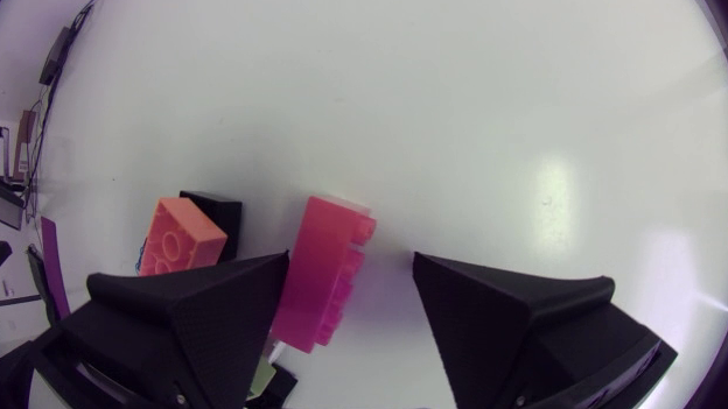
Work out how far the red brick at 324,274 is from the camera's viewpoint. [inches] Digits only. 3.8
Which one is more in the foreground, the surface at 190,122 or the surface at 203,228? surface at 203,228
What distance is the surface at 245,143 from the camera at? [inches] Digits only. 5.2
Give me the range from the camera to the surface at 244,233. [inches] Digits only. 5.2
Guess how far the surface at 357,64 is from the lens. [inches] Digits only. 4.7
